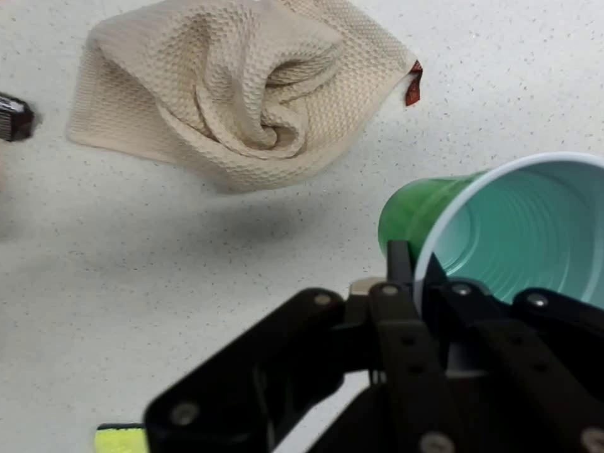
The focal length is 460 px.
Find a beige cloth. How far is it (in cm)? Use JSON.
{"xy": [232, 87], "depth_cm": 32.2}
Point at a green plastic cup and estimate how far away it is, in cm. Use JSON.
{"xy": [548, 222], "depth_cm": 21.4}
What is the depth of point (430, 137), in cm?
40.5
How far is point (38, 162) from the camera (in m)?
0.395
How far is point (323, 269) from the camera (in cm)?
45.1
